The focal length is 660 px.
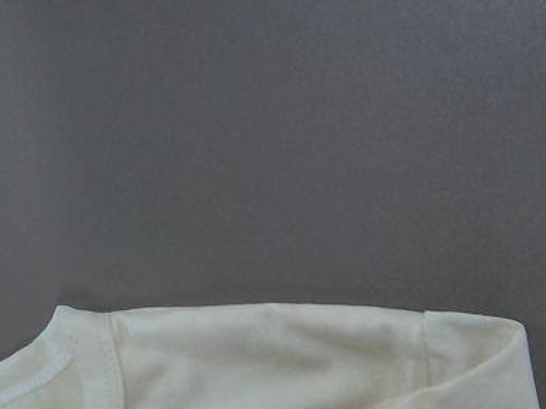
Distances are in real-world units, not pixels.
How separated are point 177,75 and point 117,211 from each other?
0.185 feet

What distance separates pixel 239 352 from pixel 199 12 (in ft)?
0.412

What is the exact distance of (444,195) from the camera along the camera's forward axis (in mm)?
221

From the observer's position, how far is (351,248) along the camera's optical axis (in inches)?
9.03

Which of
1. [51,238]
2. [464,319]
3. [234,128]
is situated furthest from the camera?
[51,238]

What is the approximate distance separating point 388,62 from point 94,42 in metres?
0.114

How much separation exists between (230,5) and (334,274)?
105 millimetres

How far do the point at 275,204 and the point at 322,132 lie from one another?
3.1 centimetres

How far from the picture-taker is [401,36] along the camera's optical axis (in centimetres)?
22.8

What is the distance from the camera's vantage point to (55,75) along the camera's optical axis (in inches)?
10.45

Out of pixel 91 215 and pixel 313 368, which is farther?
pixel 91 215

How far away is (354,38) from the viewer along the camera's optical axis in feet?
0.762

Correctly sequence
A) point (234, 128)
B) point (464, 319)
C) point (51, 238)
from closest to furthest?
point (464, 319) < point (234, 128) < point (51, 238)

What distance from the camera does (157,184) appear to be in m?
0.251

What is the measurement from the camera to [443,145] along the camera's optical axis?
0.729ft

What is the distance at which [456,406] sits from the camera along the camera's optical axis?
0.210 meters

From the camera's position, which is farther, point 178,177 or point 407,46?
point 178,177

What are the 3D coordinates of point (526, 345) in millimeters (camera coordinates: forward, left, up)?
(211, -82, -46)

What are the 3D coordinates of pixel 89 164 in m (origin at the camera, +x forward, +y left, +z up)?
(0.260, 0.070, 0.015)

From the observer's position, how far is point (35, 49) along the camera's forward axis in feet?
0.880

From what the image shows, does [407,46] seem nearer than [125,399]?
Yes

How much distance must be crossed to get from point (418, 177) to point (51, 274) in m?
0.146

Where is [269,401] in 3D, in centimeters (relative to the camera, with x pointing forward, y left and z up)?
(23.3, 0.1, -6.9)
